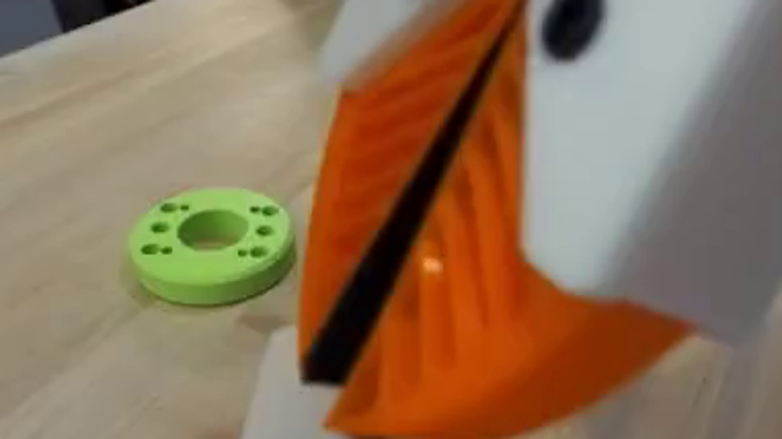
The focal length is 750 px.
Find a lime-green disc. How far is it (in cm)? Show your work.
Pixel: (214, 236)
Endpoints: (128, 247), (292, 247)
Span in pixels = 292 − 128 = 164 px
True span ≈ 8.8 cm
Depth = focal length × true span / span in pixels = 750 × 8.8 / 164 = 40.2 cm
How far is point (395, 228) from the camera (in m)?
0.15
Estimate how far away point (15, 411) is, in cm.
34.1
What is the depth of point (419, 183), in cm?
14.5
